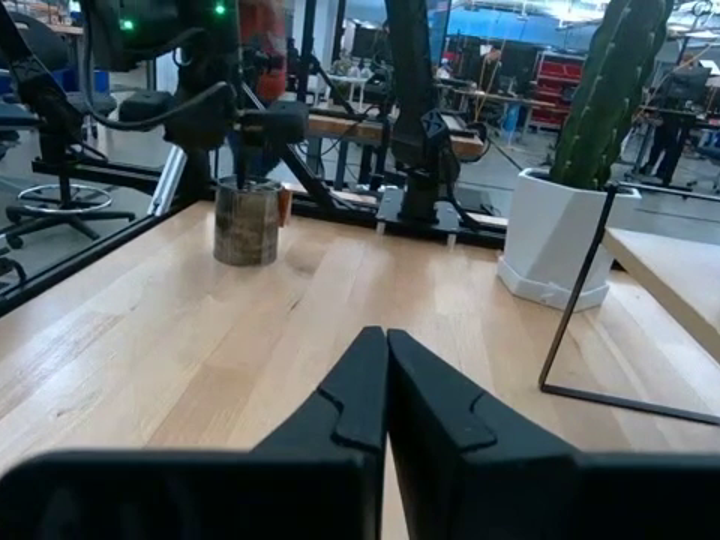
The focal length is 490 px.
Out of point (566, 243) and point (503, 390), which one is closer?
point (503, 390)

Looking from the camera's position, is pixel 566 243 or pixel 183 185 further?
pixel 183 185

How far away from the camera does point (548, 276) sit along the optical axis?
1.874ft

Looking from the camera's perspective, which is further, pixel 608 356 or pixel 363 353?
pixel 608 356

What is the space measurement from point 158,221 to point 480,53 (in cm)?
354.5

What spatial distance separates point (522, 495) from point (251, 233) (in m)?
0.528

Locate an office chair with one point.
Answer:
(66, 204)

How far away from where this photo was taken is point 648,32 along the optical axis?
48.9cm

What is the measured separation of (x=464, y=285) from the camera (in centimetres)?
60.3

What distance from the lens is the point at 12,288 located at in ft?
1.434

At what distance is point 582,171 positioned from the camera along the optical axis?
1.801ft

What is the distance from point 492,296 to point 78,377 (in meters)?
0.439

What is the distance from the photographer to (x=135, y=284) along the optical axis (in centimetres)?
48.7

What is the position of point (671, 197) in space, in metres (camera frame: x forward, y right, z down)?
(3.724, 2.348, -0.550)

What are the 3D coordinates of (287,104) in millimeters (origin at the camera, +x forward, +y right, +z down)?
(520, -79, -179)

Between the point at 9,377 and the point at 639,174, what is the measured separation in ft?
14.716

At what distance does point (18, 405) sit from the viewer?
1.020ft

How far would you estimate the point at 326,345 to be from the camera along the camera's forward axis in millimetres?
434
